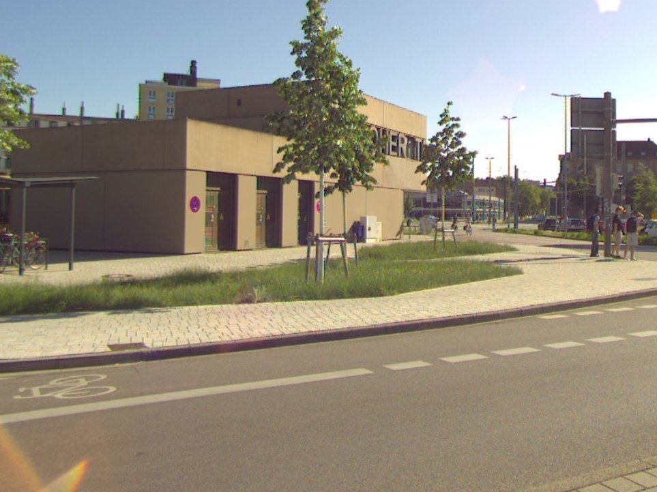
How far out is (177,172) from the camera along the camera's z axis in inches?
936

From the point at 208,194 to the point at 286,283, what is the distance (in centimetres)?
1393

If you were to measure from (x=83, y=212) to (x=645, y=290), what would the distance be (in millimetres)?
20571

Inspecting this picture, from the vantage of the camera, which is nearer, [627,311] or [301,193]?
[627,311]

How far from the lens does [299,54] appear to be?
13029 mm

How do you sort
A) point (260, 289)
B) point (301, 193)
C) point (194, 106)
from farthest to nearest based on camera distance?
1. point (194, 106)
2. point (301, 193)
3. point (260, 289)

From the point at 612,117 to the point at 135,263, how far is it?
18198 millimetres

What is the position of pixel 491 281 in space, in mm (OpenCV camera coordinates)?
(3392, 709, 13786)

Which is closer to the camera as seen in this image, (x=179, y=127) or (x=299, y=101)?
(x=299, y=101)

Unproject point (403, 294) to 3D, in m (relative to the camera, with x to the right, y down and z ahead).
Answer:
(1.32, 0.80, 11.67)

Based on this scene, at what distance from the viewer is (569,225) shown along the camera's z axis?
53.9m

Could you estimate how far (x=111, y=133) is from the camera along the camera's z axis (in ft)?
83.1

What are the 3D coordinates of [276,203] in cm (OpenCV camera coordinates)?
(-215, -176, 2885)

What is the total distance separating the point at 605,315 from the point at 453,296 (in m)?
2.54

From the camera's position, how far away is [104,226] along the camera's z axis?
25598mm

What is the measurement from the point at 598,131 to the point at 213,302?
64.2ft

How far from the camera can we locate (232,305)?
10533 mm

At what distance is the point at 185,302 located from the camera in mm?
11232

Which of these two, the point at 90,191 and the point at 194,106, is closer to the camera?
the point at 90,191

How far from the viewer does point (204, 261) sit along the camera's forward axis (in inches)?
821

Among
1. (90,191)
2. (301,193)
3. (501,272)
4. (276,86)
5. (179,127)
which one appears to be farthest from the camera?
(301,193)

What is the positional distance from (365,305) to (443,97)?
677 inches

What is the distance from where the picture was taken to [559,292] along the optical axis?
1099cm
